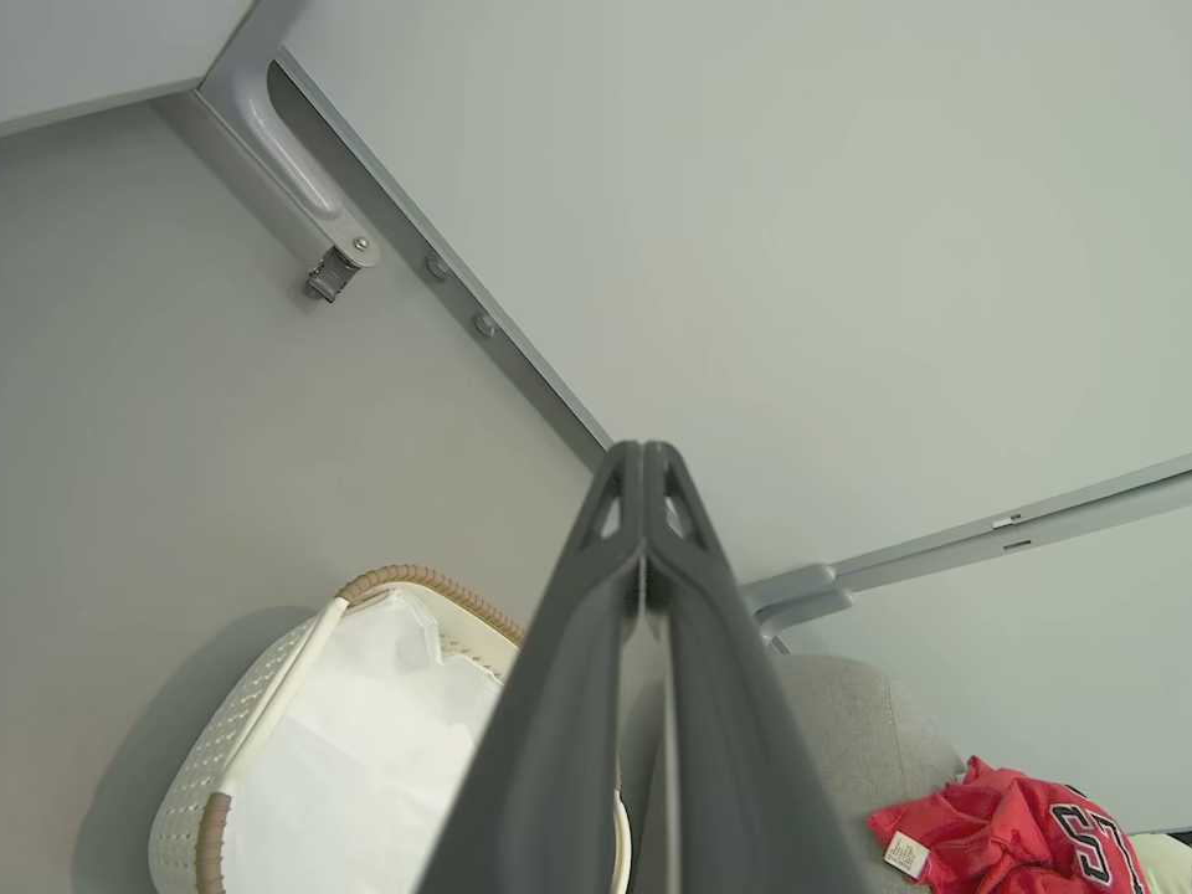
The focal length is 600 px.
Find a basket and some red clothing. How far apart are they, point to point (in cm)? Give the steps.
Basket: pixel (482, 635), depth ≈ 48.3 cm
Red clothing: pixel (1017, 836), depth ≈ 49.4 cm
Gap across the image ≈ 48.2 cm
Depth gap = 49.4 - 48.3 = 1.1 cm
Distance = √(gap across the image² + depth gap²) = √(48.2² + 1.1²) = 48.2 cm
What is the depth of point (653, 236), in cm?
66.6
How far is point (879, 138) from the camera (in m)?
0.571
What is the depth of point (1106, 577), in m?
0.841
